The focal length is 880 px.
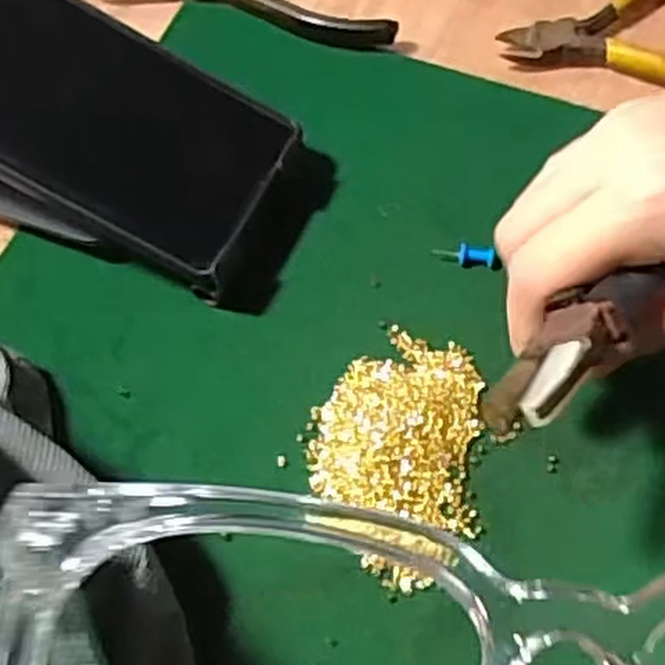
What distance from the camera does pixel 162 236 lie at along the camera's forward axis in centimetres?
31.2

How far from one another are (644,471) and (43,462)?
7.32 inches

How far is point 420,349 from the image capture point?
1.006 ft

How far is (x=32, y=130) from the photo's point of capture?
31.5cm

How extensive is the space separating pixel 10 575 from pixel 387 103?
0.808ft

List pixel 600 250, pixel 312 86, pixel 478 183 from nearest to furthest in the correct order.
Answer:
pixel 600 250 < pixel 478 183 < pixel 312 86

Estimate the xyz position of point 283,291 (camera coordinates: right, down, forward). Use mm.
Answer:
(-17, -14, 327)

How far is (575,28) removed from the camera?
370 mm

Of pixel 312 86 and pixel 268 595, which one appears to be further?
pixel 312 86

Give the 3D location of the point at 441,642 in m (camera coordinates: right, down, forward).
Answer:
(0.034, 0.095, 0.261)

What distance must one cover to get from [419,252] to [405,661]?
14.7 cm

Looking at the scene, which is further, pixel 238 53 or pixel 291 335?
pixel 238 53

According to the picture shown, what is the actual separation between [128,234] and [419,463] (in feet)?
0.414

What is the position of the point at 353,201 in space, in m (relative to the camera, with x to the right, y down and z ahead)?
(0.010, -0.050, 0.346)

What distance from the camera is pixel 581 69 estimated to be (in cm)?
37.1

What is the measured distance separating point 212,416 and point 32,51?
0.141 m

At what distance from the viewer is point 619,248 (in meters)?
0.219

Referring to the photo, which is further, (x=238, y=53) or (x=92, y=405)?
(x=238, y=53)

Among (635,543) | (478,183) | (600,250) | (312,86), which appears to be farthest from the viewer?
(312,86)

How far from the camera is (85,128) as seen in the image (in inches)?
12.62

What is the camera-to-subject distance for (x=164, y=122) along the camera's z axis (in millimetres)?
329

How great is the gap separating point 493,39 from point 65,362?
0.717 feet

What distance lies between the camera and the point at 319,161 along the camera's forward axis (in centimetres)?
35.5
